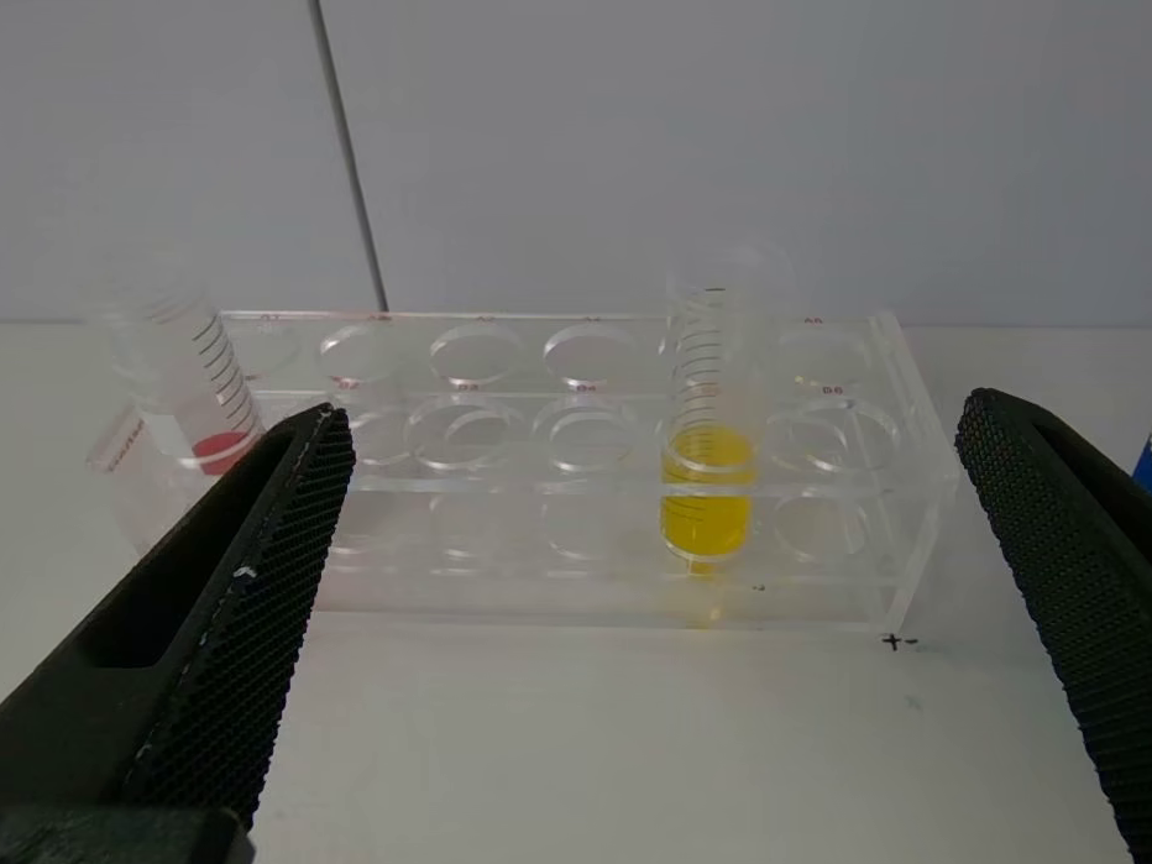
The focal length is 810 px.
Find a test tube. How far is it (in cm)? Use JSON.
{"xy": [172, 350], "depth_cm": 20.3}
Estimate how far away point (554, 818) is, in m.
0.22
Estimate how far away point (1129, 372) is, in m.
0.36
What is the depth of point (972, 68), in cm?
30.6
